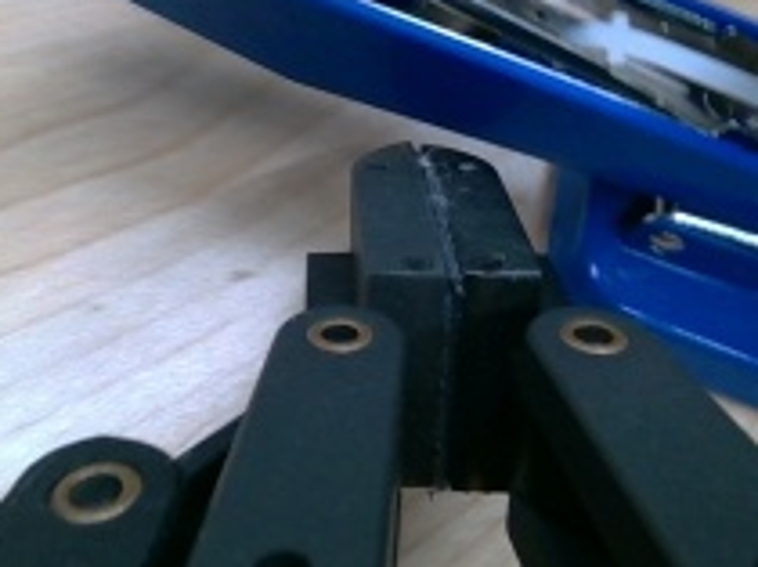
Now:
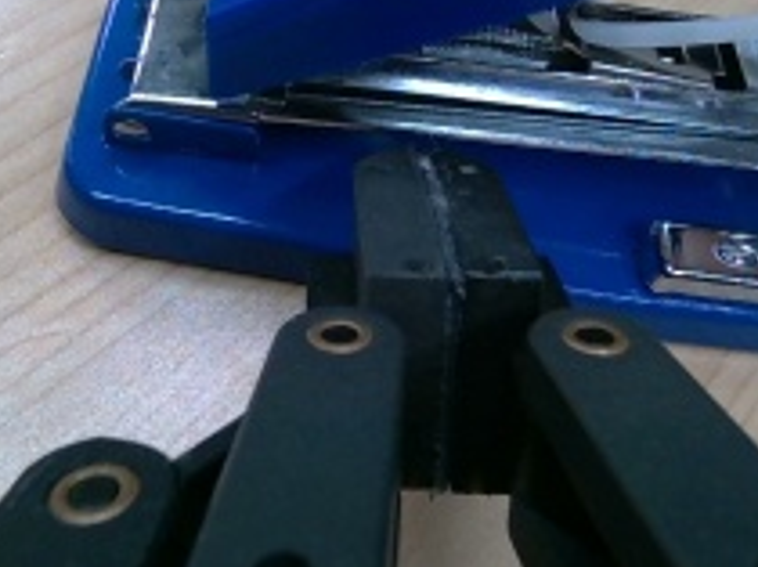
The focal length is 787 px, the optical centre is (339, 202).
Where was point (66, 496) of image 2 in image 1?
on the gripper
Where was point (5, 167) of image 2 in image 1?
hidden
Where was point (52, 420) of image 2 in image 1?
hidden
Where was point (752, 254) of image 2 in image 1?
out of view
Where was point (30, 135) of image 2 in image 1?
hidden
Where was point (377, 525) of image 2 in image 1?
on the gripper
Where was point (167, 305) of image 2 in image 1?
hidden
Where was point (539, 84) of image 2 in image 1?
out of view
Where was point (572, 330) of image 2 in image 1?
on the gripper
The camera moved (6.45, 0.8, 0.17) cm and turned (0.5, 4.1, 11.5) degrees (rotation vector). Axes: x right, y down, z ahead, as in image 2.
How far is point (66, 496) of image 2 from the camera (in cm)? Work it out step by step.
Match in image 1: it moves with the camera, so can't triangulate
Estimated depth: about 4.1 cm
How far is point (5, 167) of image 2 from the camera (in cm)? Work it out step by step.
Match in image 1: hidden, so can't triangulate
Estimated depth: about 11.9 cm
